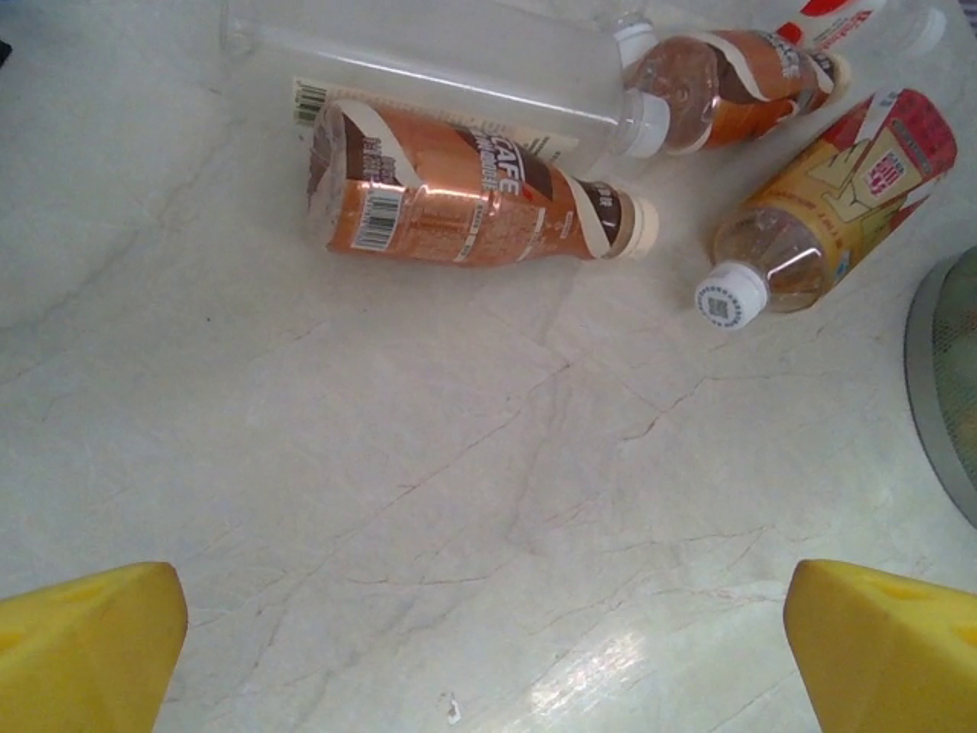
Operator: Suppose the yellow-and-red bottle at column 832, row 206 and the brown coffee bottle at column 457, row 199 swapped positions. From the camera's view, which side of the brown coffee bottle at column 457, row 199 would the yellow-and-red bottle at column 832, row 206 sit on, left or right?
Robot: Left.
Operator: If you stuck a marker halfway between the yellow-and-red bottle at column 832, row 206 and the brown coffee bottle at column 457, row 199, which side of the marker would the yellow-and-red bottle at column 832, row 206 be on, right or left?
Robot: Right.
